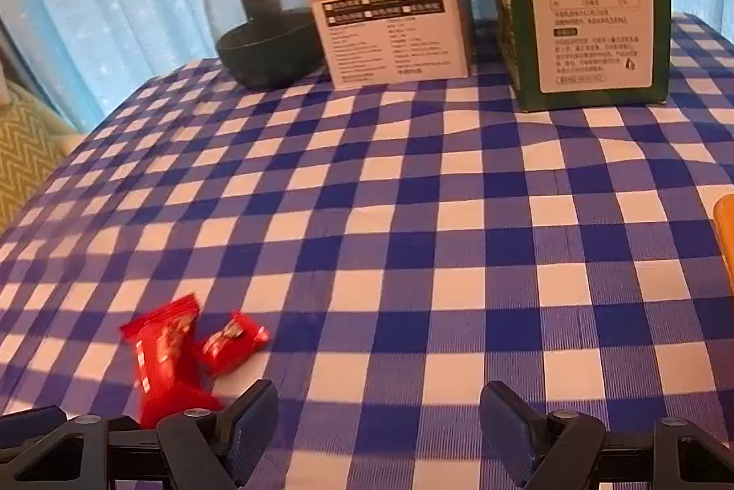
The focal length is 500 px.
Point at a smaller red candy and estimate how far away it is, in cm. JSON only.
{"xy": [240, 338], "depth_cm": 25.3}
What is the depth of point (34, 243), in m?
0.400
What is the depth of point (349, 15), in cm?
41.0
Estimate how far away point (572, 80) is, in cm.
33.8
